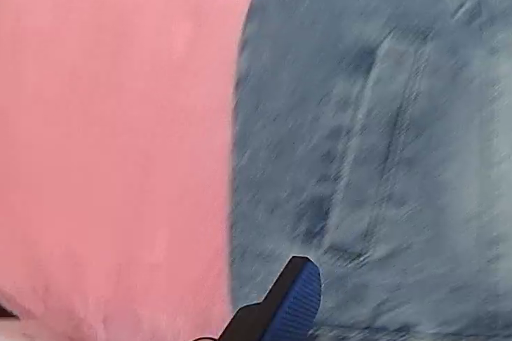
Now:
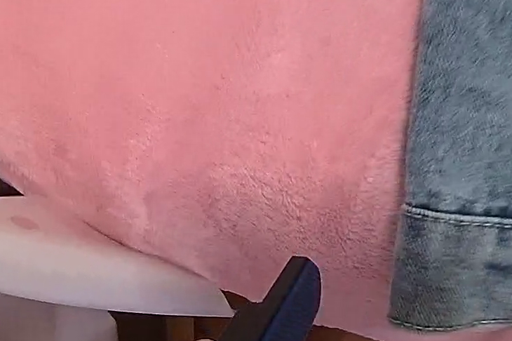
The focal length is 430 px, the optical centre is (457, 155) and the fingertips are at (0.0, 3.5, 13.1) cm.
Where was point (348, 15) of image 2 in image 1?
[192, 217]
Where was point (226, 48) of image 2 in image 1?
[132, 239]
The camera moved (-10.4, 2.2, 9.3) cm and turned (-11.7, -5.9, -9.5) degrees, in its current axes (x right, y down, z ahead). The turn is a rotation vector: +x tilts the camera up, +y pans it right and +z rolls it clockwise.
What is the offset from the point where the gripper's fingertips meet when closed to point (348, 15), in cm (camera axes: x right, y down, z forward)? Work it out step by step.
Match in image 1: (192, 217)
Lens distortion: too large to triangulate
Depth by eye ≈ 16.7 cm
Right of the camera ≈ -4.5 cm
Down from the camera ≈ -5.8 cm
From the fingertips = (right, down, depth) − fingertips = (-4.5, -5.8, 16.7) − (0.0, 3.5, 13.1) = (-4.5, -9.3, 3.6) cm
Would closing now pinch that exact spot? no
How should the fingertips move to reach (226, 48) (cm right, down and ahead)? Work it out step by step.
Match in image 1: (132, 239)
Lens distortion: too large to triangulate
Depth by eye ≈ 16.3 cm
Right of the camera ≈ -10.0 cm
Down from the camera ≈ -4.6 cm
From the fingertips = (right, down, depth) − fingertips = (-10.0, -4.6, 16.3) − (0.0, 3.5, 13.1) = (-10.0, -8.1, 3.2) cm
Would closing now pinch that exact spot? no
